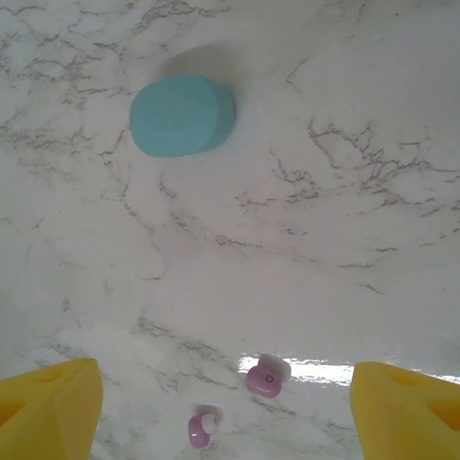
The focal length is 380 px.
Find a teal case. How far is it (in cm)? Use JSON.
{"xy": [183, 115], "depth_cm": 19.6}
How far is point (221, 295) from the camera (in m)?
0.236
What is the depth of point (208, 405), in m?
0.259
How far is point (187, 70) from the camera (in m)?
0.218
